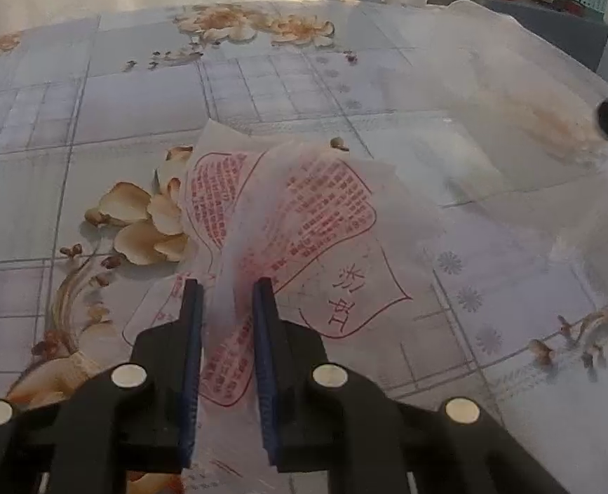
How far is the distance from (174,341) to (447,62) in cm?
40.0

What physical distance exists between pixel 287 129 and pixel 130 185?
0.379ft

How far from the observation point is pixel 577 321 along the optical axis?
0.212m

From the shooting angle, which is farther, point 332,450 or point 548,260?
point 548,260

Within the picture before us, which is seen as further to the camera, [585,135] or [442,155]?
[585,135]

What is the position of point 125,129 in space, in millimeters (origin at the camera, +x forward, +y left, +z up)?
(276, 124, 82)

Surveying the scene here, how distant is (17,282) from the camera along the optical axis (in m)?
0.187

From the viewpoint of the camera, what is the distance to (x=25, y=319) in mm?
175

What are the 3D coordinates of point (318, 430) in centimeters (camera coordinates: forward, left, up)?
(7.3, -0.4, -3.3)

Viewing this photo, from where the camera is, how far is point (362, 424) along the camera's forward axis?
0.228 feet

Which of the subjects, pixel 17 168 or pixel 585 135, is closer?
pixel 17 168

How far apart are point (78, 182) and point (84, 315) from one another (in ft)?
0.321

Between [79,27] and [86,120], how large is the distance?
0.679ft

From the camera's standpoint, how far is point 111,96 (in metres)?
0.301

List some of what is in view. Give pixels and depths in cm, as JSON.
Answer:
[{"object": "floral tablecloth", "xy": [24, 153], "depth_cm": 24.9}]

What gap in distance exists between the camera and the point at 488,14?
495mm

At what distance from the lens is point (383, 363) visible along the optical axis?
19.0cm

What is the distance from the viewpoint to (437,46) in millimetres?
408
